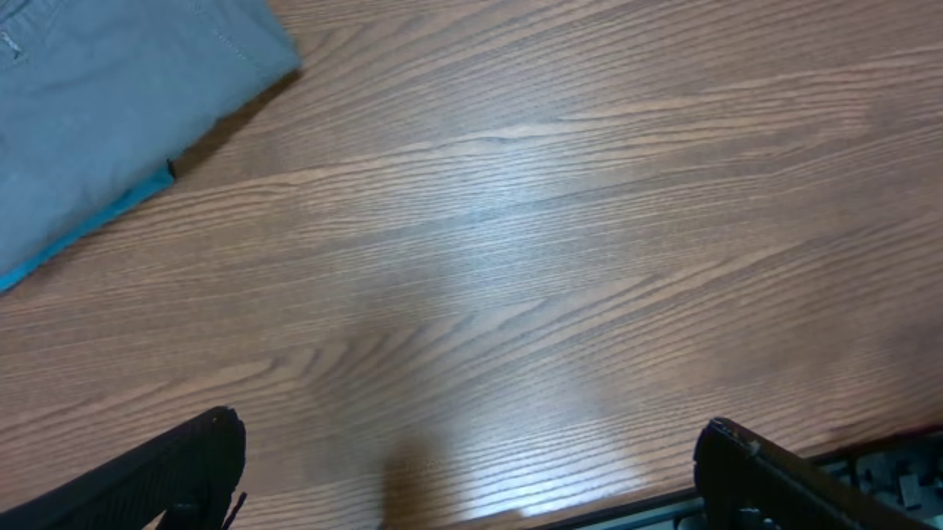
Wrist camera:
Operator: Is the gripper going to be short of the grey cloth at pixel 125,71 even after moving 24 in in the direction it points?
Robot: no
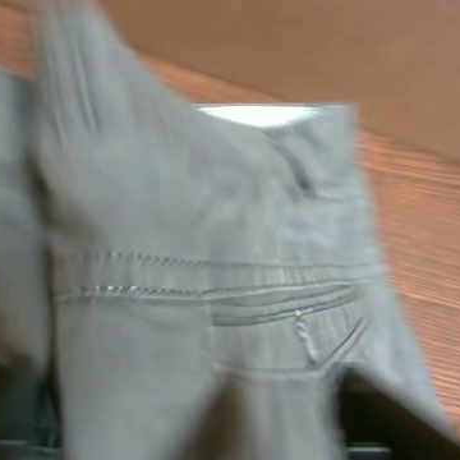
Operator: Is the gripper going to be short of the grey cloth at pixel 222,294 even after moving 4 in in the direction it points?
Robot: yes
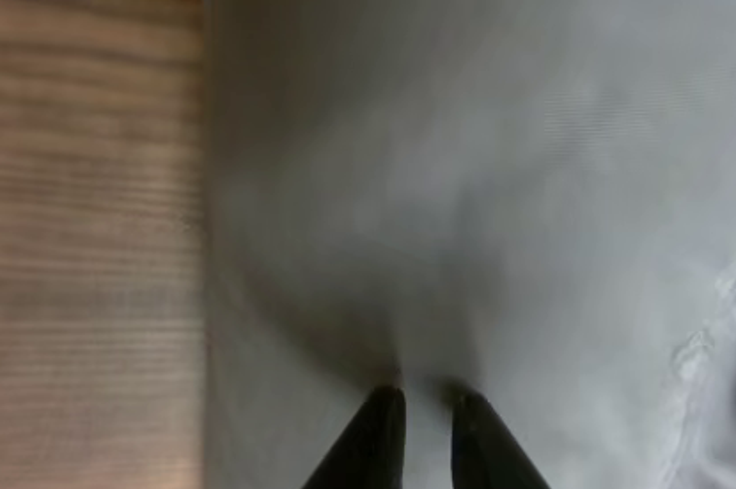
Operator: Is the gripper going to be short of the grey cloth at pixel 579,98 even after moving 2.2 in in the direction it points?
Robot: yes
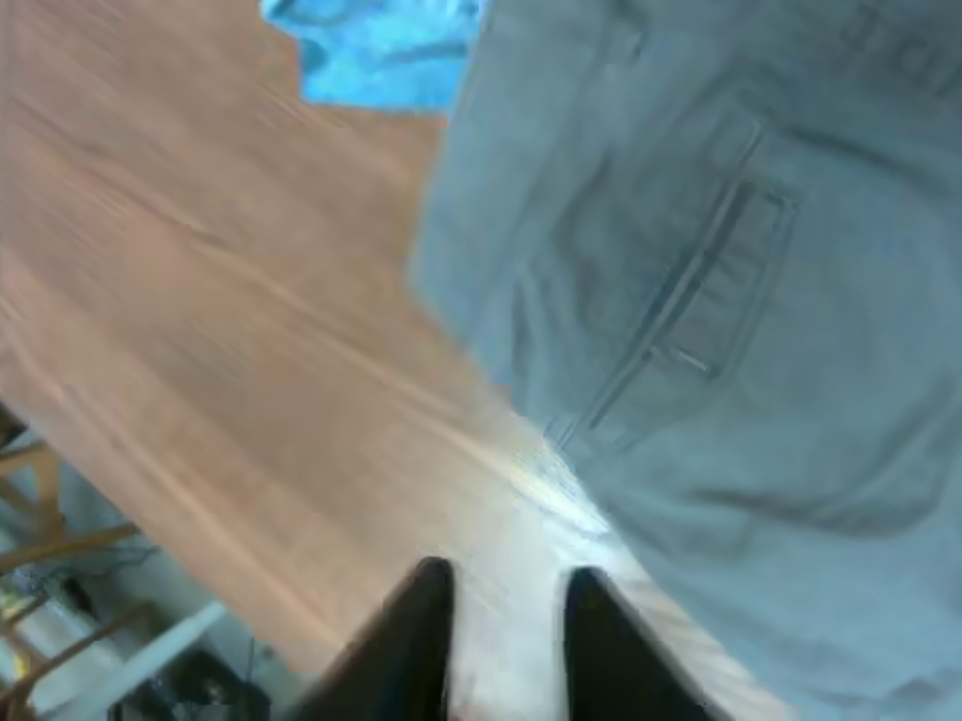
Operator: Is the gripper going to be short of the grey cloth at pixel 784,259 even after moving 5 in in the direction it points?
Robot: yes
